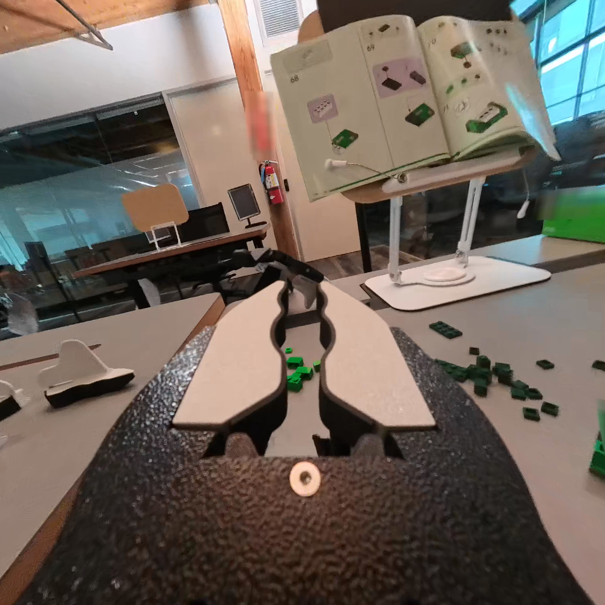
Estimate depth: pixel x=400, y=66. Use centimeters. approx. 29.9 centimeters
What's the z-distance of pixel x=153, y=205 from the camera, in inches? approx. 61.5 inches
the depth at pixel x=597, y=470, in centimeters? approx. 13.2 centimeters
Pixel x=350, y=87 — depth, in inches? approx. 11.8 inches
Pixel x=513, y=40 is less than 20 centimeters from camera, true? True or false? false
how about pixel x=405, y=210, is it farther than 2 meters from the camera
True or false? true
